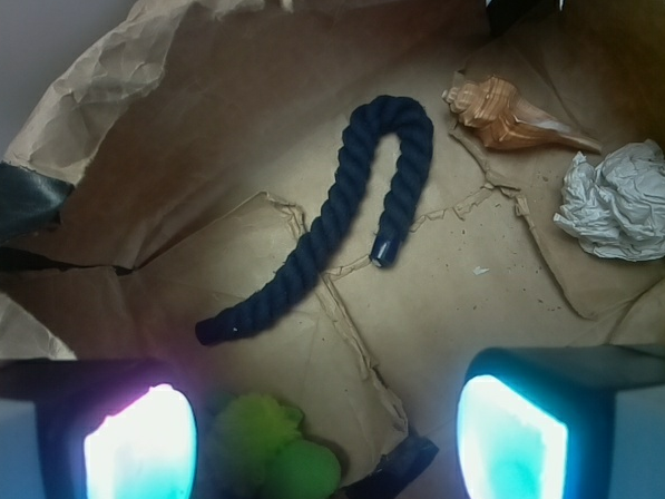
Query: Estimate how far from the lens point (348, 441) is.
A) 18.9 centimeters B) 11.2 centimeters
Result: A)
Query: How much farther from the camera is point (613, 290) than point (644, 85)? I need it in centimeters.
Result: 2.6 centimeters.
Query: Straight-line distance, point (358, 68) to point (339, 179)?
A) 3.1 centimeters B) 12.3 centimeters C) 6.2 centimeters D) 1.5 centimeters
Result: C)
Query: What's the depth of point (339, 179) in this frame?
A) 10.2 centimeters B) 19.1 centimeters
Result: B)
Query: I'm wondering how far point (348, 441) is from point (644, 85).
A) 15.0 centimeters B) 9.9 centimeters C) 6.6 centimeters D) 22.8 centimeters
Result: D)
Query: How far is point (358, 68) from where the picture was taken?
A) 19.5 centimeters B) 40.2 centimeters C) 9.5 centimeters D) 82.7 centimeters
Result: A)
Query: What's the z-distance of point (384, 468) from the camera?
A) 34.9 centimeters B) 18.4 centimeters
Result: B)
